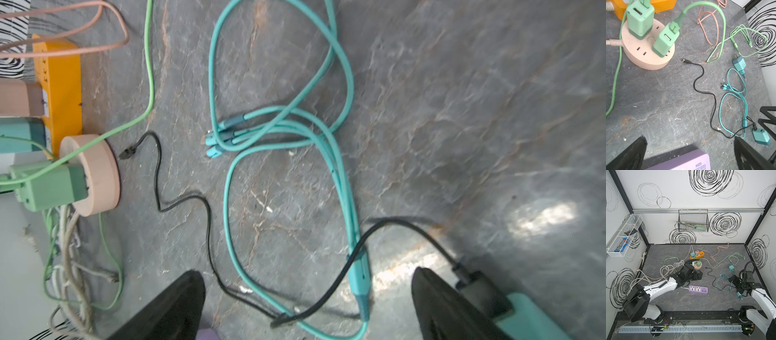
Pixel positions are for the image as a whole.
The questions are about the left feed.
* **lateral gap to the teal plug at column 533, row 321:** right by 0.095 meters
